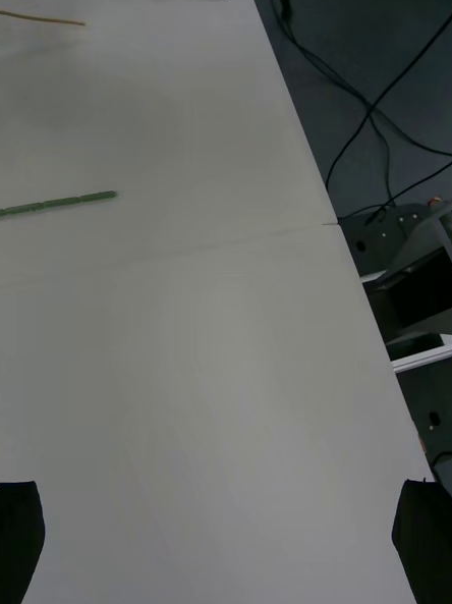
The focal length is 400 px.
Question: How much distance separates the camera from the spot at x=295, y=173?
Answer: 38.3 cm.

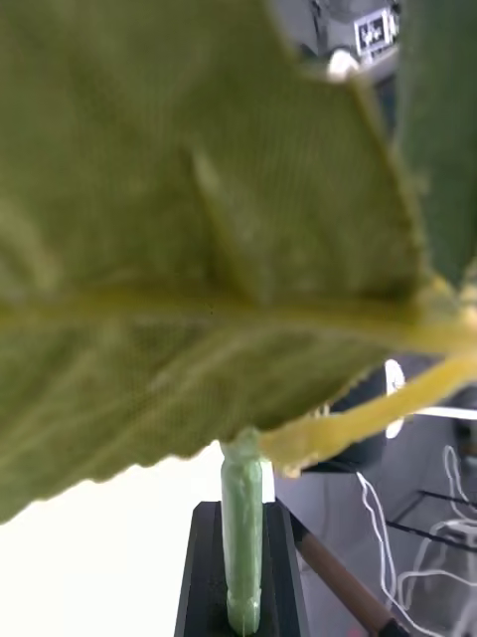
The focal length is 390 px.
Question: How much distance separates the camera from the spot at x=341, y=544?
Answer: 196.5 cm.

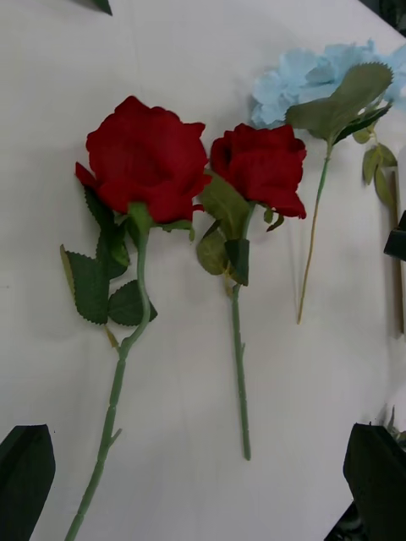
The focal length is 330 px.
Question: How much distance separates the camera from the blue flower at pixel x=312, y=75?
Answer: 27.5 cm.

